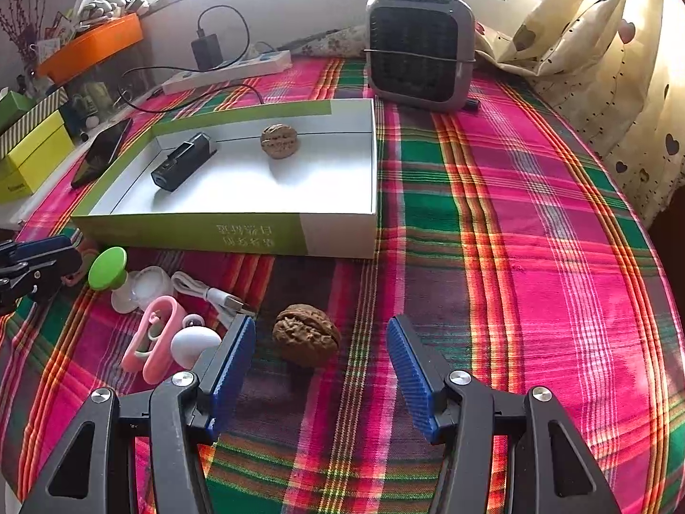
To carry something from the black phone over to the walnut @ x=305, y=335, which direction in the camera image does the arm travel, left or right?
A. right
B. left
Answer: A
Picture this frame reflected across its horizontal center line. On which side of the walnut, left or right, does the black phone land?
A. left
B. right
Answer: A
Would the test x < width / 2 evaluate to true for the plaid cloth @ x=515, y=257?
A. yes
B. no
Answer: B
